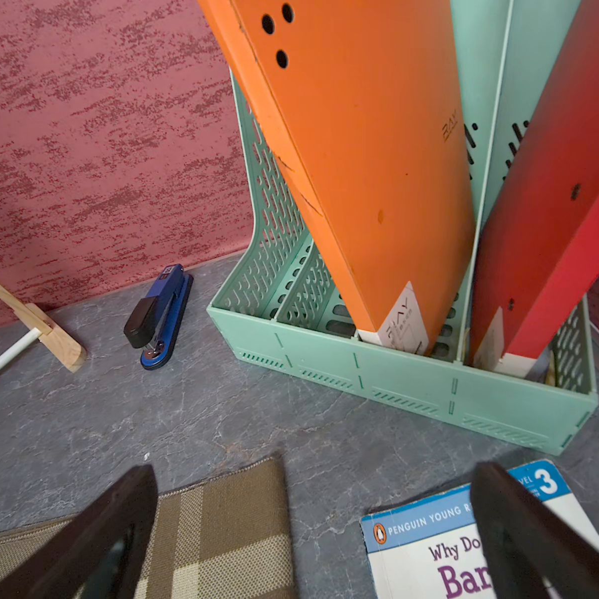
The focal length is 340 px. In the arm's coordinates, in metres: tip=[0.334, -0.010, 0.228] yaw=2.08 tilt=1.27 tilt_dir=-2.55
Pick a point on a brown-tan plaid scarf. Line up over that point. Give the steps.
Brown-tan plaid scarf: pixel (219, 547)
Spot straight below the gripper: (384, 596)
Gap right in the picture ≈ -0.132 m
Gap up in the picture ≈ 0.030 m
Picture right, in the arm's axes = (cos(yaw), sin(yaw)) = (cos(2.08), sin(2.08)) = (-0.487, 0.873)
Picture up, in the arm's axes = (-sin(yaw), cos(yaw)) = (-0.873, -0.487)
Move = gap right × picture right + gap up × picture up = -0.132 × (-0.487, 0.873) + 0.030 × (-0.873, -0.487) = (0.038, -0.130) m
New position = tip + move = (0.334, -0.010) + (0.038, -0.130) = (0.372, -0.140) m
Length of the move = √(0.038² + (-0.130)²) = 0.135 m
Lined up already (within 0.02 m)? 0.135 ≥ 0.02, so no
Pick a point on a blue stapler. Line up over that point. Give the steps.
Blue stapler: pixel (152, 325)
Spot straight below the gripper: (384, 596)
Gap right in the picture ≈ -0.249 m
Gap up in the picture ≈ 0.245 m
Picture right, in the arm's axes = (cos(yaw), sin(yaw)) = (cos(2.08), sin(2.08)) = (-0.487, 0.873)
Picture up, in the arm's axes = (-sin(yaw), cos(yaw)) = (-0.873, -0.487)
Move = gap right × picture right + gap up × picture up = -0.249 × (-0.487, 0.873) + 0.245 × (-0.873, -0.487) = (-0.093, -0.337) m
New position = tip + move = (0.334, -0.010) + (-0.093, -0.337) = (0.241, -0.347) m
Length of the move = √((-0.093)² + (-0.337)²) = 0.350 m
Lined up already (within 0.02 m)? 0.350 ≥ 0.02, so no
